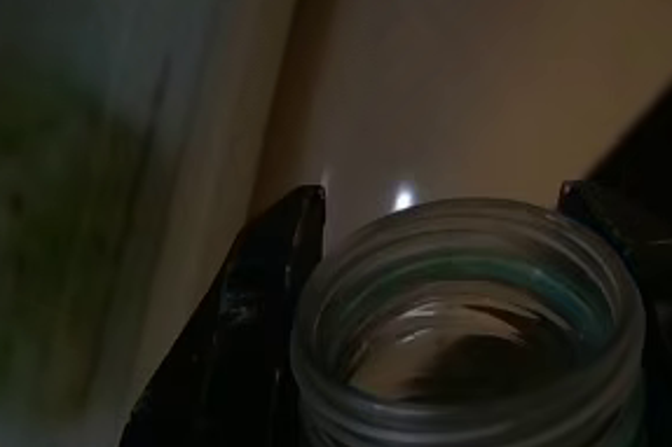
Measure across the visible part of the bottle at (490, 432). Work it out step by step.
Actual size ≈ 2.6 cm
Edge pixels: (303, 432), (642, 432)
Size in the image = 642 - 303 = 339 px
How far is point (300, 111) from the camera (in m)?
0.545
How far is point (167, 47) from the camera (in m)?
0.462
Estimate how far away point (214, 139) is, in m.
0.505
